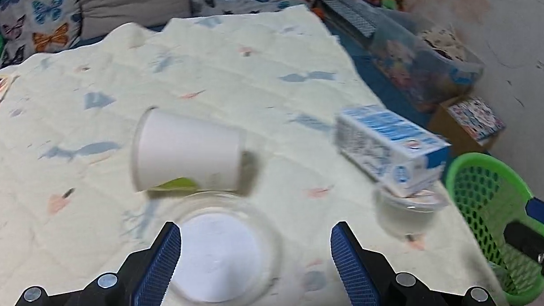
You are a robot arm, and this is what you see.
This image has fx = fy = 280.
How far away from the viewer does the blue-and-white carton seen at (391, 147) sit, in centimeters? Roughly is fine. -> 21 centimeters
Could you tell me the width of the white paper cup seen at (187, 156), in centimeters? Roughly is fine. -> 6 centimeters
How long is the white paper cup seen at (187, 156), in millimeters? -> 86 millimeters
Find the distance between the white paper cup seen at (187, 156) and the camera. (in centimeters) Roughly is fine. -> 20 centimeters
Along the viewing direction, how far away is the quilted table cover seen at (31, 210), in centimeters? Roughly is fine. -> 20 centimeters
